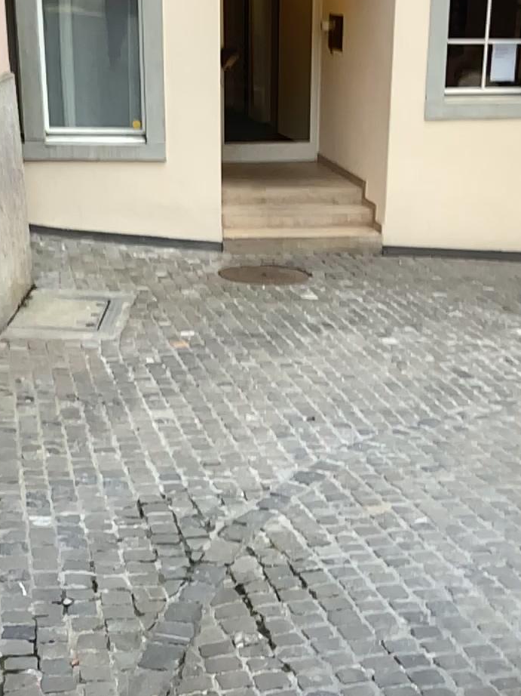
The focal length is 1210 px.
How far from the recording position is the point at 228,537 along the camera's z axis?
4253mm

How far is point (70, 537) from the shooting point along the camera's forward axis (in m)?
4.21

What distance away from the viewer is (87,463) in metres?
4.93

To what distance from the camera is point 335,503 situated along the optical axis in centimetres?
459

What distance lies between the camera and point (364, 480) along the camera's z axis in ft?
15.9
